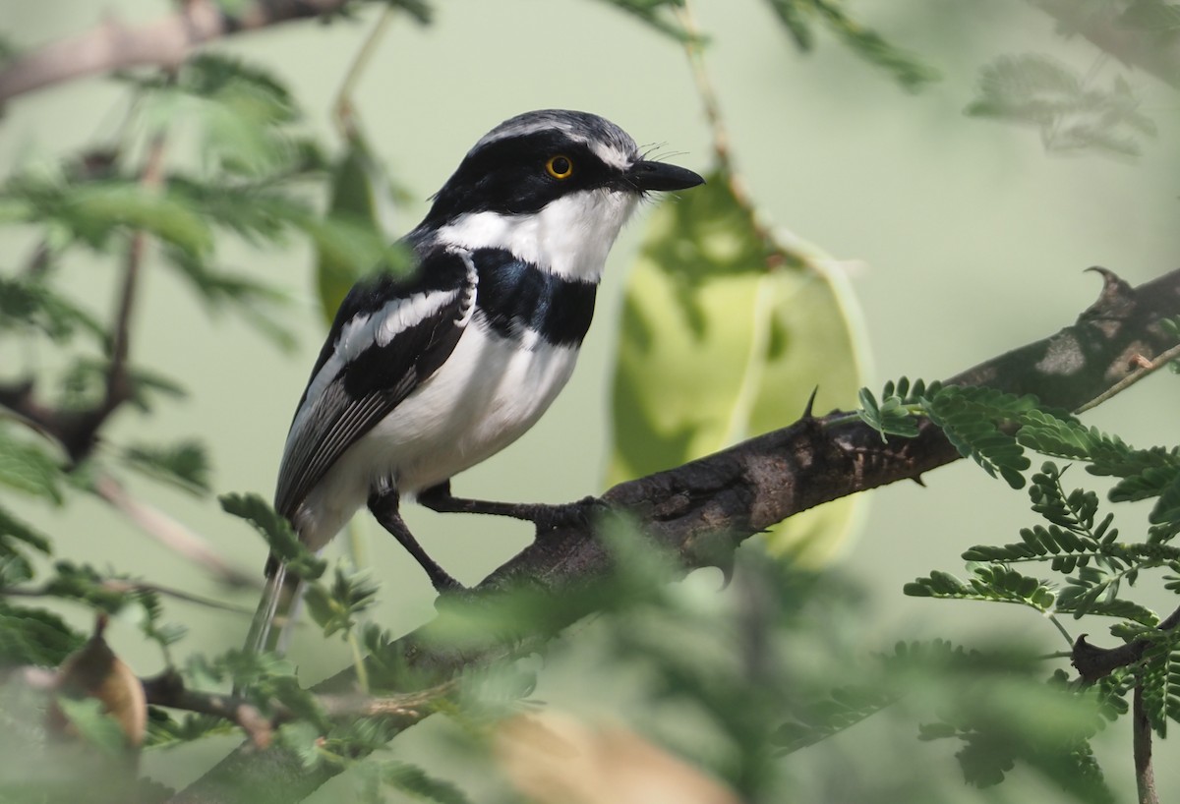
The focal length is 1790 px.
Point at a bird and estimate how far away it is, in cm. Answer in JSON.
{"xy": [459, 335], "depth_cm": 28.8}
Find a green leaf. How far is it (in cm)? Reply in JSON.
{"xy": [728, 347], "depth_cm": 28.0}
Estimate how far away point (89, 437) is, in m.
0.239
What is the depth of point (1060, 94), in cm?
21.4
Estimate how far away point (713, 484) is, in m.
0.251
